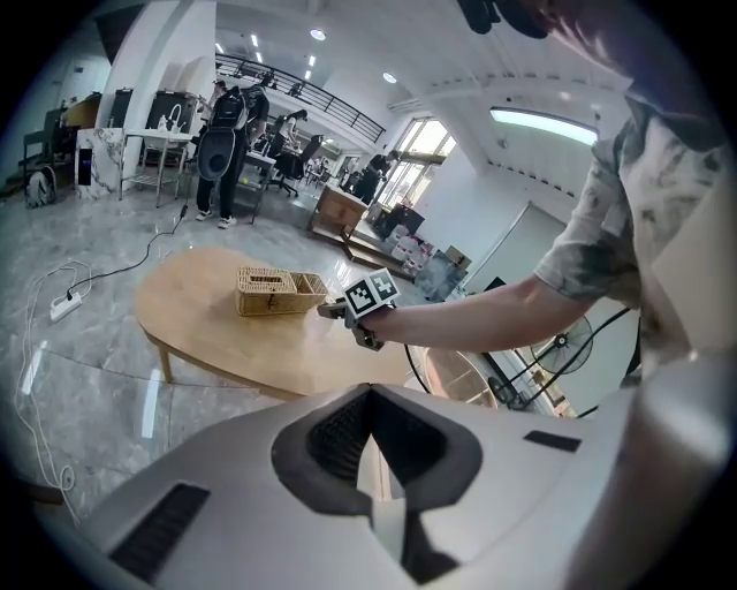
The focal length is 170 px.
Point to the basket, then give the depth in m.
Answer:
(274,289), 0.493 m

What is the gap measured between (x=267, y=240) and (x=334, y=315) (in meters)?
1.95

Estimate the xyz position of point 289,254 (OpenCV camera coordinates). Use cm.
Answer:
(-90.3, -47.4, 186.2)

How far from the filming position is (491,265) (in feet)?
9.72

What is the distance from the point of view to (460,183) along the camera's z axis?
11.010 feet

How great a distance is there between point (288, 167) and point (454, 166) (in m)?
3.77

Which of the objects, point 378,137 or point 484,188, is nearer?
point 484,188

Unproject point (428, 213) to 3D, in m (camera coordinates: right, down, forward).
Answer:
(1.500, -2.040, 3.977)

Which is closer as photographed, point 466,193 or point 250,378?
point 250,378

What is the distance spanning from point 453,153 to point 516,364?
492.2cm

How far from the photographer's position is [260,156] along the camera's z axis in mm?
1535

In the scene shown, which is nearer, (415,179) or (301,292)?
(301,292)

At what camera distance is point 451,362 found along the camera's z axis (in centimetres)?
112.2

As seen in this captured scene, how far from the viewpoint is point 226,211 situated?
1.44 m

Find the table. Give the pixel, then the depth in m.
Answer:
(220, 333), 0.393 m

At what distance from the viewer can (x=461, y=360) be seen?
1.12m

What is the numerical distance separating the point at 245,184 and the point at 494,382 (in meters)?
4.30

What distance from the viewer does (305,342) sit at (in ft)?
1.78

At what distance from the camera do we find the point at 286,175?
2.36 meters
